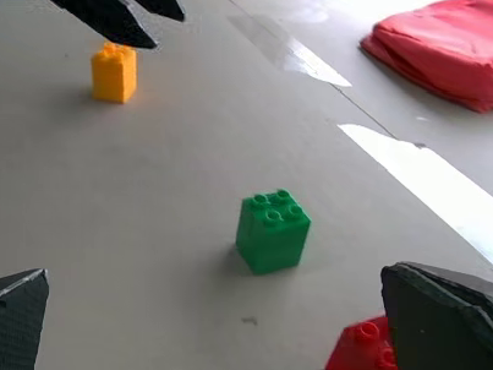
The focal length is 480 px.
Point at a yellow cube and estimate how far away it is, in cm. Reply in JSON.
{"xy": [114, 71], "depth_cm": 42.1}
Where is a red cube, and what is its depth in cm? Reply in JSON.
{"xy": [367, 366], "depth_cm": 21.0}
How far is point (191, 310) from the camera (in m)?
0.265
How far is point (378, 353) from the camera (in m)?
0.208
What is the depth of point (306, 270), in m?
0.289
